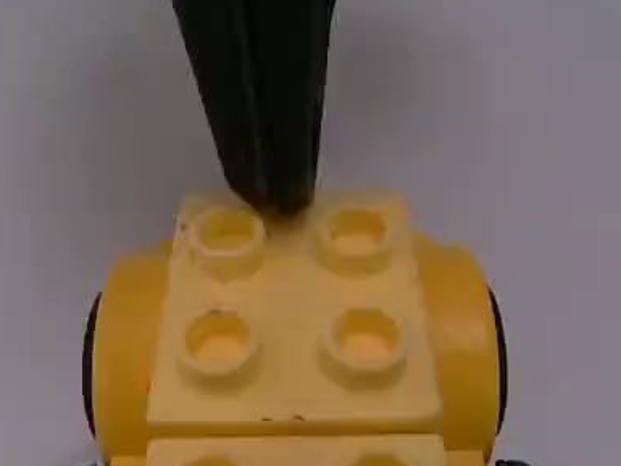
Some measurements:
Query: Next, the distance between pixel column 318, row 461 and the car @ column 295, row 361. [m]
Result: 0.012 meters.
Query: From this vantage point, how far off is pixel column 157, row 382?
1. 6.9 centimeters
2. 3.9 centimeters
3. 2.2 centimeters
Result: 1
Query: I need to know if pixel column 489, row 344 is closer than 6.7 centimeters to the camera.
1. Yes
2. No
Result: 2
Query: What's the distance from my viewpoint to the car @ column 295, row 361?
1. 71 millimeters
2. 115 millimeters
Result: 1
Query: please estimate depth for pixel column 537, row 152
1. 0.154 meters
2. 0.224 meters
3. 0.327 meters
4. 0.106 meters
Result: 1
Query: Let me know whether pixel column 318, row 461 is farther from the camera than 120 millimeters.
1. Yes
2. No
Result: 2
